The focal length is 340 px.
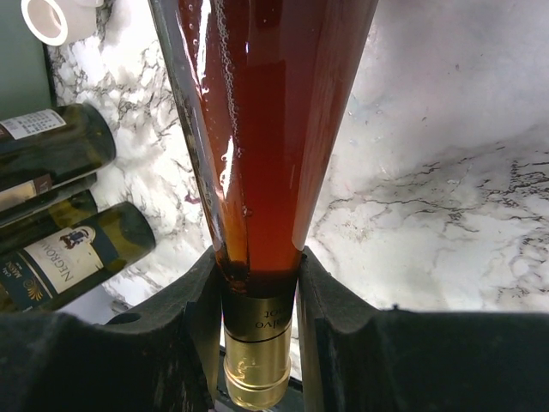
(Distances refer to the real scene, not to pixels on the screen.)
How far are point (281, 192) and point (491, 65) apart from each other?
0.320 feet

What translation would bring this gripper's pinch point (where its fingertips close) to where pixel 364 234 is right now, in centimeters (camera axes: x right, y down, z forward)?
(5.8, -0.4, 5.3)

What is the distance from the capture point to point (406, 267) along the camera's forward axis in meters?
0.19

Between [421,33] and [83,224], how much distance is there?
14.64 inches

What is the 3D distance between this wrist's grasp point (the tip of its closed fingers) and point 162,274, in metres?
0.35

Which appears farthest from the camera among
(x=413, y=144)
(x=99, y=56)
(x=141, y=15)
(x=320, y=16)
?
(x=99, y=56)

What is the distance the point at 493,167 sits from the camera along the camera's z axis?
0.14m

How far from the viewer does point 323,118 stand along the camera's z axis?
0.284 feet

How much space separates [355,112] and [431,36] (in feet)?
0.15

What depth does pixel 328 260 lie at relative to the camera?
233mm

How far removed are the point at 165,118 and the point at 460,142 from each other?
22.4 cm

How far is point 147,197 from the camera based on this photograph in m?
0.38

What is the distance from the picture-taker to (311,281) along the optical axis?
0.10 metres

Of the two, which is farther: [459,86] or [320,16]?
[459,86]

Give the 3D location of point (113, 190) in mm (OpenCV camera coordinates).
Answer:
(-210, -22, 430)

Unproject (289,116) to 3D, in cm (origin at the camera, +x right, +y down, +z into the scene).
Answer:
(0.3, -2.2, 8.1)

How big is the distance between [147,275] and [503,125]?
486 millimetres

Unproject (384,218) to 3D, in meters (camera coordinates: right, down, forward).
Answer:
(0.060, 0.006, 0.187)

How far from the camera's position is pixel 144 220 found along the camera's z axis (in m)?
0.40

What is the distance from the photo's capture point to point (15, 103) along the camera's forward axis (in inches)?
14.64

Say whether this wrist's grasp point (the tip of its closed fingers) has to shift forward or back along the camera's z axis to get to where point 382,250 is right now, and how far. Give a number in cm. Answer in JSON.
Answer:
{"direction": "forward", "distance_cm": 5.0}

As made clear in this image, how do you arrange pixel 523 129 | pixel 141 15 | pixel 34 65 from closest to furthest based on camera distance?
pixel 523 129
pixel 141 15
pixel 34 65

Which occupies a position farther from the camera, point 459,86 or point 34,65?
point 34,65

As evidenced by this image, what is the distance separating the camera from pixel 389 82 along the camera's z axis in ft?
0.50

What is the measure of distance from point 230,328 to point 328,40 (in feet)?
0.34

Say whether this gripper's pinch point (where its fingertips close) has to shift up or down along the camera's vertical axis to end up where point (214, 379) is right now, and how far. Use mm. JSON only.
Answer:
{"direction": "down", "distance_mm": 40}

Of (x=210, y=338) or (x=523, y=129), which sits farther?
(x=523, y=129)
